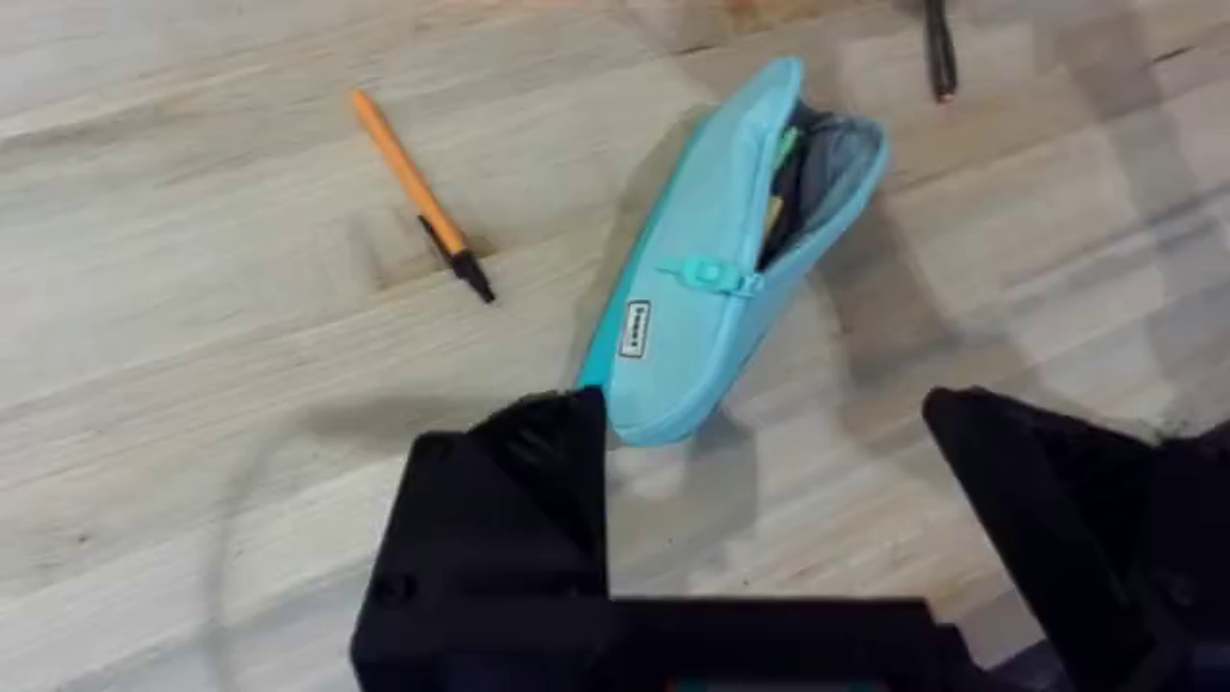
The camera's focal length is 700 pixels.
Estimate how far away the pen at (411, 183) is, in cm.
40.8
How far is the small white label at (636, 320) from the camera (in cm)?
38.8
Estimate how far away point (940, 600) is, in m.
0.45
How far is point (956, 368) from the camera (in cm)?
48.0
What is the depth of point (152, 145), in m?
0.38
